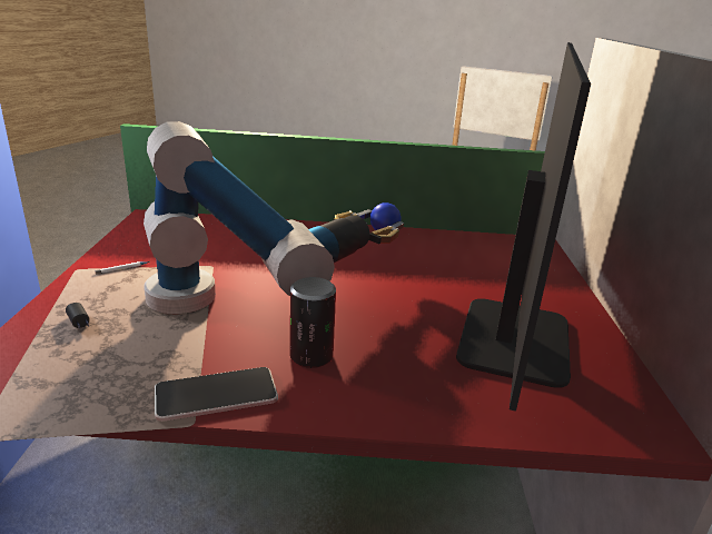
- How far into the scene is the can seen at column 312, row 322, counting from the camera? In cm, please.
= 79.7
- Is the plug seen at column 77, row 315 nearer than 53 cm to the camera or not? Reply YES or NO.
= NO.
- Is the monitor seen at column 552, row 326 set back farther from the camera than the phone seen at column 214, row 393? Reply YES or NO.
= YES.
